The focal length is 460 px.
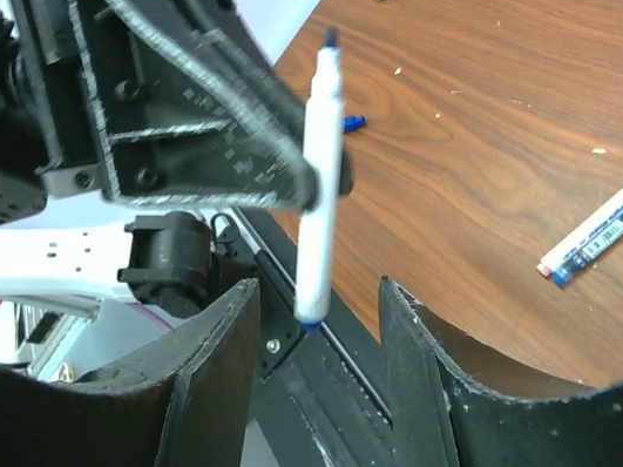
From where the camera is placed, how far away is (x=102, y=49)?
5.88 inches

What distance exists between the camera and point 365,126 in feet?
1.648

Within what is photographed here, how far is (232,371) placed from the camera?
108 mm

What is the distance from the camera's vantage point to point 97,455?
0.050 m

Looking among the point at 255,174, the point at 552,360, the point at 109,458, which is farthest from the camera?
the point at 552,360

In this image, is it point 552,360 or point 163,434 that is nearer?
point 163,434

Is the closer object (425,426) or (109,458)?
(109,458)

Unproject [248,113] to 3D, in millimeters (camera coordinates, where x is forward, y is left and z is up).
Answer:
(126, 17, 33)

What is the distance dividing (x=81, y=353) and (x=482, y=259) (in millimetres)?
642

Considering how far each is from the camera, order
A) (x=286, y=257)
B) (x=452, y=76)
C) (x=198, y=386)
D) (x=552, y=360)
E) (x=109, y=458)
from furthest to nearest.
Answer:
(x=286, y=257)
(x=452, y=76)
(x=552, y=360)
(x=198, y=386)
(x=109, y=458)

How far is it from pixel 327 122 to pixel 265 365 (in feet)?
1.284

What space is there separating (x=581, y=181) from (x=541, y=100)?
8.4 centimetres

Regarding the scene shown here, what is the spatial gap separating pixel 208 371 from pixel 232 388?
0.086 feet

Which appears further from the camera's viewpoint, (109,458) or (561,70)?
(561,70)

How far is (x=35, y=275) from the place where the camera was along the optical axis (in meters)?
0.397

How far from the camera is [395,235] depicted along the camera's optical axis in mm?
428

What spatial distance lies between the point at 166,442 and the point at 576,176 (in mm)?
359

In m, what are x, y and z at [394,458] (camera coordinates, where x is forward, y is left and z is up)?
(0.355, -0.065, -0.175)

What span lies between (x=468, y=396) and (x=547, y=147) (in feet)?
1.162

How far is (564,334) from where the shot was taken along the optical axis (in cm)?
30.9

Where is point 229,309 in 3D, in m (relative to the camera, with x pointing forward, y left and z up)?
(0.112, 0.020, -0.018)

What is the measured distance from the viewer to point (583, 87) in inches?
14.08

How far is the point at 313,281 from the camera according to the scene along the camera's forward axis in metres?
0.135
